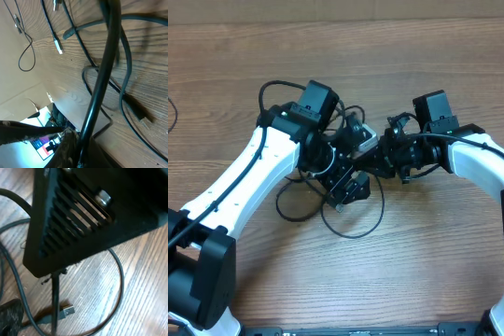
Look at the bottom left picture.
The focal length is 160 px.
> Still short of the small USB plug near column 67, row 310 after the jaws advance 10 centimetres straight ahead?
No
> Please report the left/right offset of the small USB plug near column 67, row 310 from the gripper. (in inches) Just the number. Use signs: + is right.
-1.5
